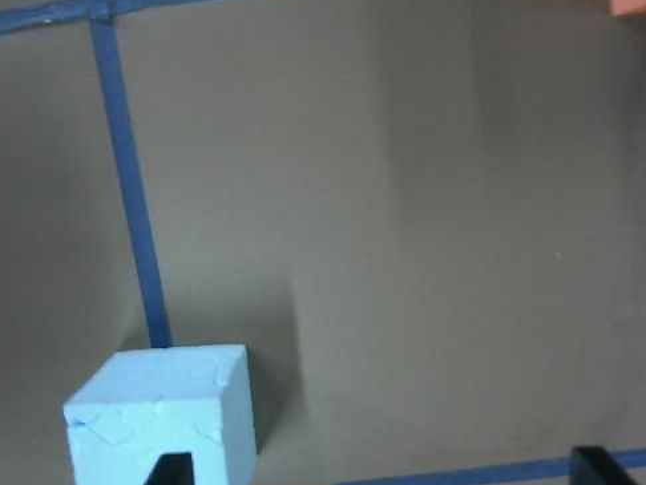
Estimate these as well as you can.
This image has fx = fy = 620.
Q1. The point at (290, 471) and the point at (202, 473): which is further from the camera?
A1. point at (290, 471)

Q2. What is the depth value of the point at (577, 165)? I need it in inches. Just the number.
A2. 10.3

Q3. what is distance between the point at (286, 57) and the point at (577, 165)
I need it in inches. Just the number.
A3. 5.1

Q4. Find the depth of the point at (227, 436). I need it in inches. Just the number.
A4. 9.4

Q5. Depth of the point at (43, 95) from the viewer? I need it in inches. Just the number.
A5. 10.4

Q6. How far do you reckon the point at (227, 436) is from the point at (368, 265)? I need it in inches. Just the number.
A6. 3.7

